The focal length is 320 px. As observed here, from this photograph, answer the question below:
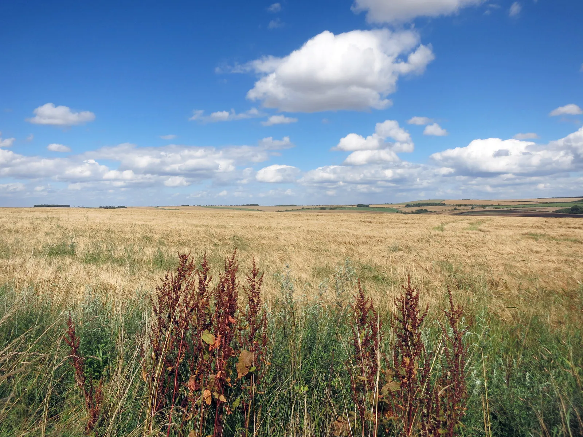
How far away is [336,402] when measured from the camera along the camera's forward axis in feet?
8.29

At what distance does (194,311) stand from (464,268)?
9.04 m

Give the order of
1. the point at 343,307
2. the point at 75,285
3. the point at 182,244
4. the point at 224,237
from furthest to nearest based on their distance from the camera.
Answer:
the point at 224,237 > the point at 182,244 > the point at 75,285 > the point at 343,307

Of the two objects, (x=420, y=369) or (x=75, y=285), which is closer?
(x=420, y=369)

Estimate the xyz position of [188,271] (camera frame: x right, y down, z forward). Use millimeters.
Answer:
(-1031, 529, 3205)

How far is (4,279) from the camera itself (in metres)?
5.81

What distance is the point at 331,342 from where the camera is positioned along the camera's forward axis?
3357 millimetres

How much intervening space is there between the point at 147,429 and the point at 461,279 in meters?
7.65

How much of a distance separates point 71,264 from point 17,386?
6617 mm

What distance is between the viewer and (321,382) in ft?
9.05

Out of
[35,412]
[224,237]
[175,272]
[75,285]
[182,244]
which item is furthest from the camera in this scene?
[224,237]

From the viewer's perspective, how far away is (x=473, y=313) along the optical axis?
5328mm

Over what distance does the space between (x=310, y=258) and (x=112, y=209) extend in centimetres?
7568

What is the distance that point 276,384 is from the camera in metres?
2.71

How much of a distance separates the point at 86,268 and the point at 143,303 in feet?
14.5

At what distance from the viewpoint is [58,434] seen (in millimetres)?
1994

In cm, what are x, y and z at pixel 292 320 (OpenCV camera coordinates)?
(1, 123, 386)

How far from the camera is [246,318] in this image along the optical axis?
2.60 m

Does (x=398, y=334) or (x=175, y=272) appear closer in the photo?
(x=398, y=334)

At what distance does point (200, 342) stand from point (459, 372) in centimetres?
185

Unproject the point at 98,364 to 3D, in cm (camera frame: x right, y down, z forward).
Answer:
(-183, 139, 303)

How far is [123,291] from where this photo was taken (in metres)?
5.71

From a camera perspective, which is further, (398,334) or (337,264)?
(337,264)
